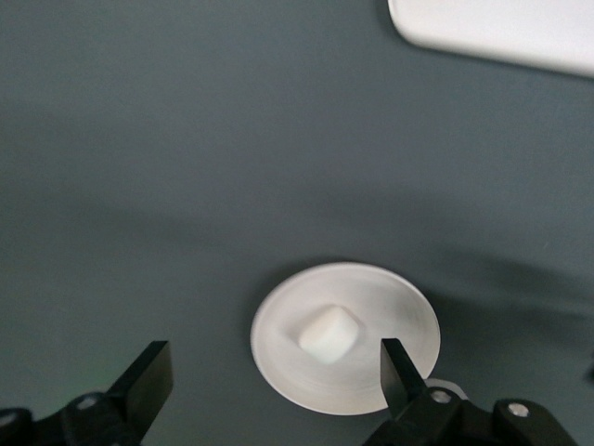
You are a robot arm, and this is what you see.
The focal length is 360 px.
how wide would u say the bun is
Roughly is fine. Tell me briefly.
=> Something like 7 cm.
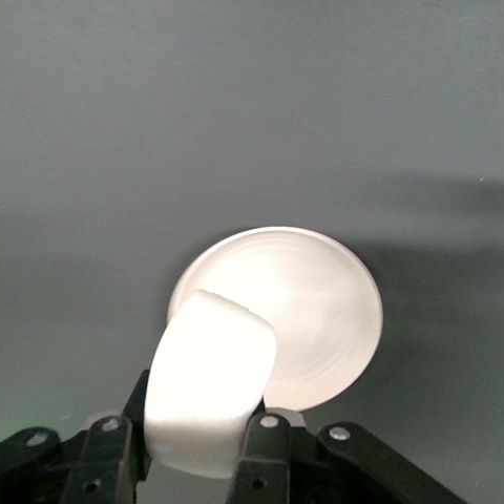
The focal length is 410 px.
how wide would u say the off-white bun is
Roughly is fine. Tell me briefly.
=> Something like 4 cm.
